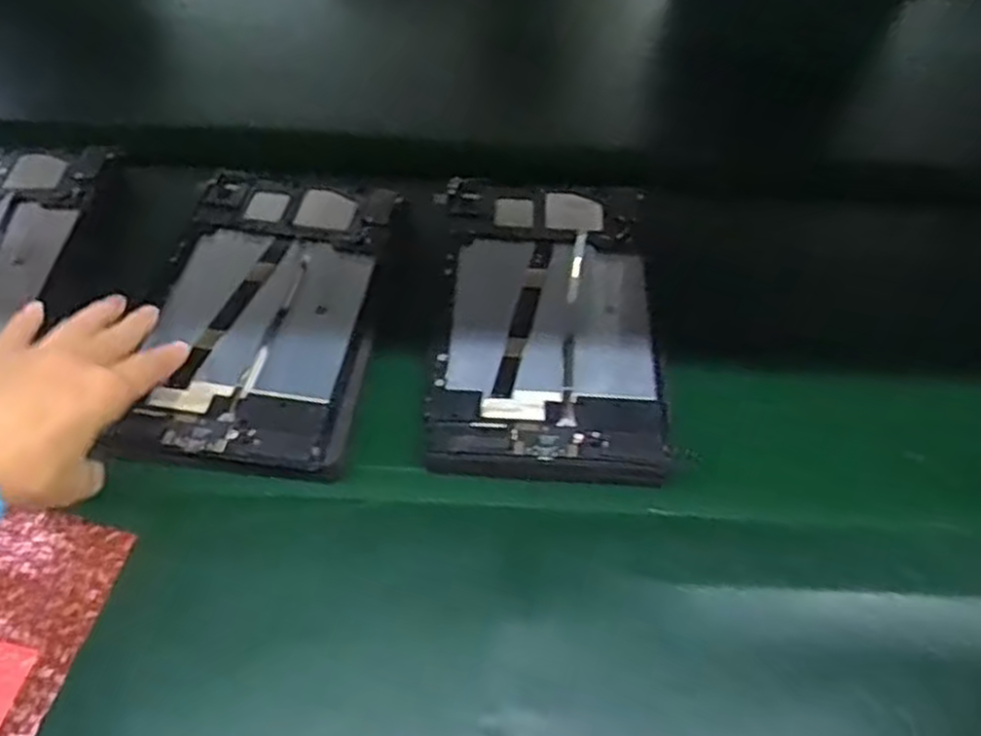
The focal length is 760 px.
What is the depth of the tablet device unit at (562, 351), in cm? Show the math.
Edges: (547, 188), (547, 480)
Real size ≈ 19.9 cm
Size in the image = 480 − 188 = 292 px
Distance from the camera = focal length × real size / size in the image = 760 × 19.9 / 292 = 51.8 cm
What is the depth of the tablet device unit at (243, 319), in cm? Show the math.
Edges: (290, 178), (218, 467)
Real size ≈ 19.9 cm
Size in the image = √((290 − 218)² + (467 − 178)²) = 298 px
Distance from the camera = focal length × real size / size in the image = 760 × 19.9 / 298 = 50.8 cm
